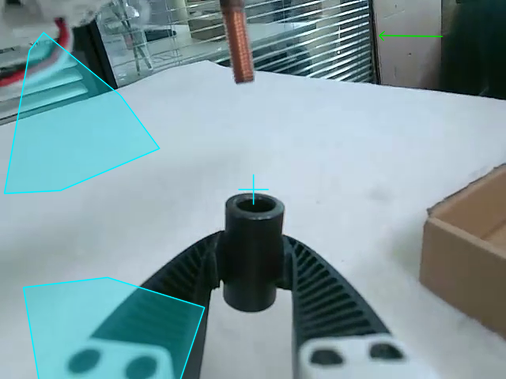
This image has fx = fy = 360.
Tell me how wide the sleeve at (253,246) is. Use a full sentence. Width-wise, the sleeve at (253,246) comes in at 1.9 centimetres.
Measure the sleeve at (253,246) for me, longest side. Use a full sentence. Measured along its longest side, the sleeve at (253,246) is about 3.9 centimetres.
